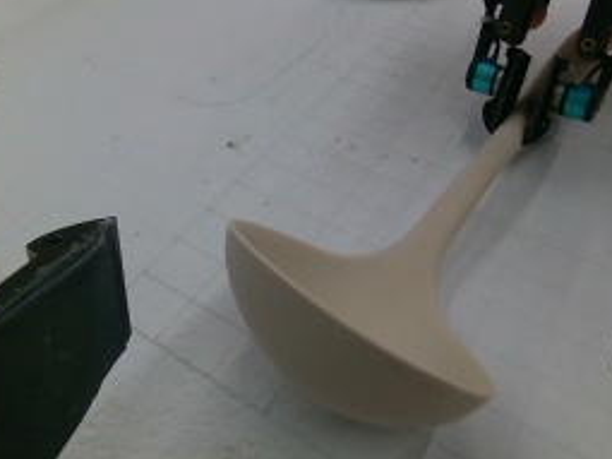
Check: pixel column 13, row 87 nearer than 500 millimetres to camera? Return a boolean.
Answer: true
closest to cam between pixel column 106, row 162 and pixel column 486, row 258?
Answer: pixel column 486, row 258
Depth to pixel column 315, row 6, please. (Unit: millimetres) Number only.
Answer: 366
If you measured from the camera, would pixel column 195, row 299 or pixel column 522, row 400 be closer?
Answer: pixel column 522, row 400
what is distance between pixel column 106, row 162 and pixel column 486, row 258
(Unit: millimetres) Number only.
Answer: 173
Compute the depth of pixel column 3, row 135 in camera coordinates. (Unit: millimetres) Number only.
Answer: 254
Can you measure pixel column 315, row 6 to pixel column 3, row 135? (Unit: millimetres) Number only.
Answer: 222
